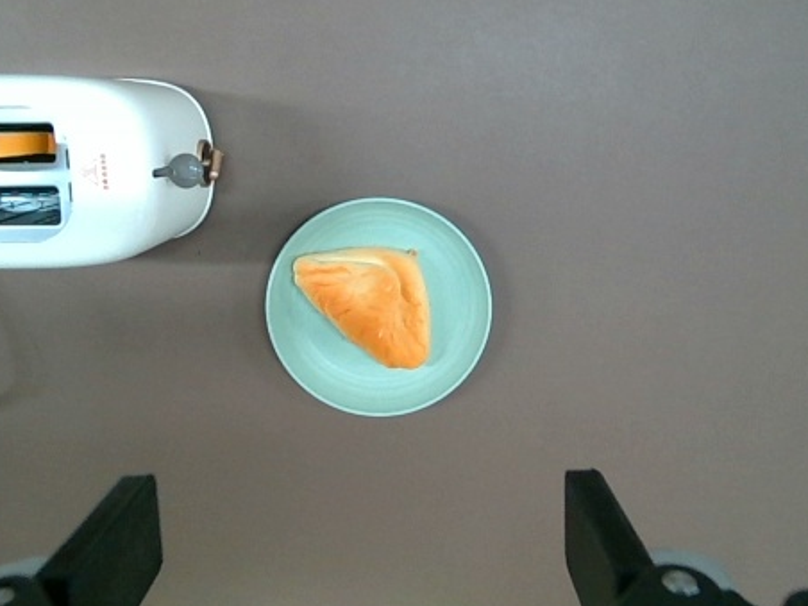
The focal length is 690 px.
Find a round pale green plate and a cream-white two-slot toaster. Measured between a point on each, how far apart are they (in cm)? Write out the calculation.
Round pale green plate: pixel (322, 361), depth ~ 62.5 cm
Cream-white two-slot toaster: pixel (120, 185), depth ~ 45.0 cm
Difference in the image plane ~ 18.5 cm
Depth difference = 62.5 - 45.0 = 17.5 cm
Straight-line distance = sqrt(difference in the image plane**2 + depth difference**2) = sqrt(18.5**2 + 17.5**2) = 25.5 cm
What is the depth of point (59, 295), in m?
0.625
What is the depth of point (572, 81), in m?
0.599
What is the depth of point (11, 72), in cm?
59.4
